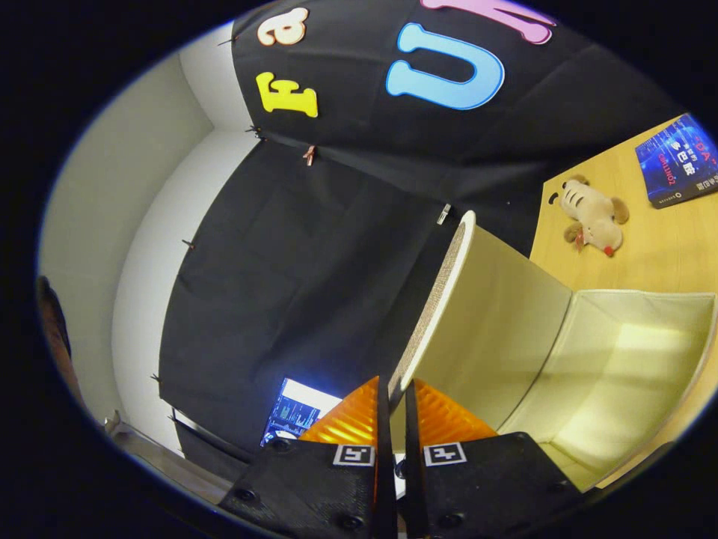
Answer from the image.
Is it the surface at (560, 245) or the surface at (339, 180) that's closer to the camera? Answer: the surface at (560, 245)
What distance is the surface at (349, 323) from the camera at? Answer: 1024 millimeters
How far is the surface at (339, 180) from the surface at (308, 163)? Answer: 225 millimeters
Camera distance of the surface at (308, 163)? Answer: 1153 millimeters
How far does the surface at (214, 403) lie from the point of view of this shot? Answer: 1052 millimeters
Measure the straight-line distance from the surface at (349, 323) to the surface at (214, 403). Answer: 1057 millimeters
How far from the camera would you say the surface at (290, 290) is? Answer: 1082 millimeters
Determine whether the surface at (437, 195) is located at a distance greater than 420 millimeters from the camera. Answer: yes
